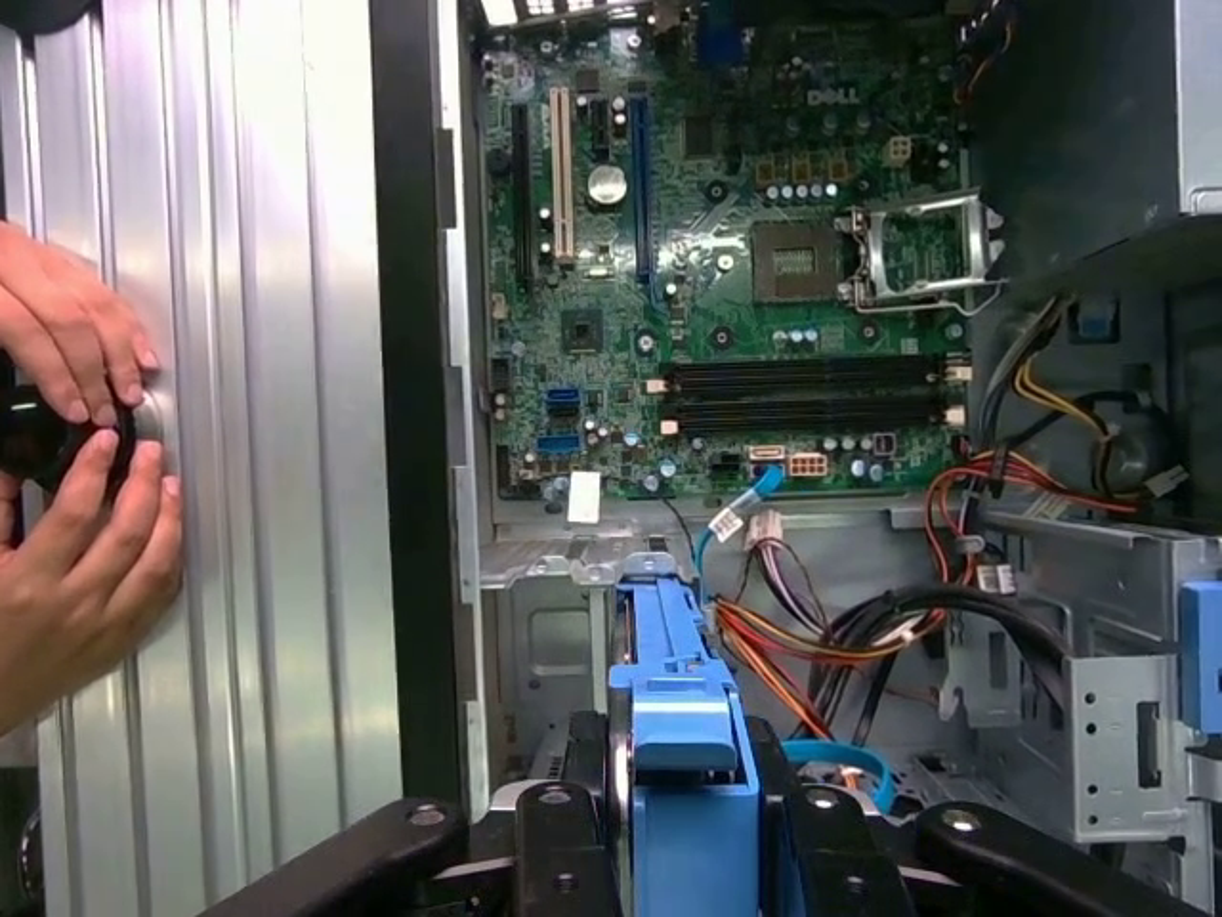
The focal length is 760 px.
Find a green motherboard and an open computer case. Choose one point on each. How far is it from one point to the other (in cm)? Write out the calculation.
Green motherboard: at (726, 247), depth ≈ 38.6 cm
Open computer case: at (529, 640), depth ≈ 40.9 cm
Gap across the image ≈ 23.1 cm
Depth gap = 40.9 − 38.6 = 2.3 cm
Total distance = √(gap across the image² + depth gap²) = √(23.1² + 2.3²) = 23.2 cm
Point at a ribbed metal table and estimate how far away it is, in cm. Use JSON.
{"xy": [270, 383], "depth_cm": 41.8}
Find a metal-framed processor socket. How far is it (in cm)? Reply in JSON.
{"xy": [915, 258], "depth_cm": 38.1}
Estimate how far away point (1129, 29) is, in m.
0.26
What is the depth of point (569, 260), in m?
0.38
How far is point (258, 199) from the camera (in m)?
0.42
